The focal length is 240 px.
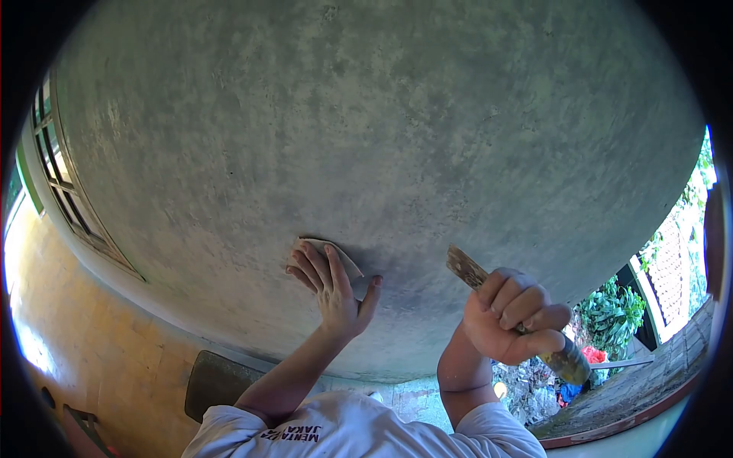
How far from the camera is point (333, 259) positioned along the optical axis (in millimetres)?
291

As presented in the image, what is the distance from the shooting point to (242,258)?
1.108 feet

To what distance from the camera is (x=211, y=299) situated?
525mm

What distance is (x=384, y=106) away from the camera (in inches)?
6.23

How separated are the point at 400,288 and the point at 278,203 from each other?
0.720ft

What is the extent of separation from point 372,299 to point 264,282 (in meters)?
0.206

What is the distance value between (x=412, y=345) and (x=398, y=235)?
0.453 m

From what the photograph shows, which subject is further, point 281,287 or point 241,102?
point 281,287

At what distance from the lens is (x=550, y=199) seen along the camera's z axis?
197 millimetres

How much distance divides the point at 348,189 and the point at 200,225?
0.776 feet

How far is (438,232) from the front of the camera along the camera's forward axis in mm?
257

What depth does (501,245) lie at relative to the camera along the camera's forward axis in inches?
10.35

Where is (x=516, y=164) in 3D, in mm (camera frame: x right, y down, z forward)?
(143, -72, 177)

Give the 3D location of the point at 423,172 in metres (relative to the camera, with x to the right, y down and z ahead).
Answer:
(0.053, -0.062, 0.201)

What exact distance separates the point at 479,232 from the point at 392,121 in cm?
16.3

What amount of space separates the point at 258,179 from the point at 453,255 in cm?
21.6

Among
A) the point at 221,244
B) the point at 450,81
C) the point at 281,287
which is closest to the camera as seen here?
the point at 450,81

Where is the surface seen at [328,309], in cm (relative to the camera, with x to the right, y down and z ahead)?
(-5.2, 10.2, 33.5)

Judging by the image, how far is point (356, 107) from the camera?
161 mm

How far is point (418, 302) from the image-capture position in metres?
0.387

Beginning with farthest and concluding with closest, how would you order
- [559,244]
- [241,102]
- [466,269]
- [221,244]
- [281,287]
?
[281,287] > [221,244] > [559,244] > [466,269] > [241,102]

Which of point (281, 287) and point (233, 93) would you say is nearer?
point (233, 93)

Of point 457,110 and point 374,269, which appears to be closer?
point 457,110
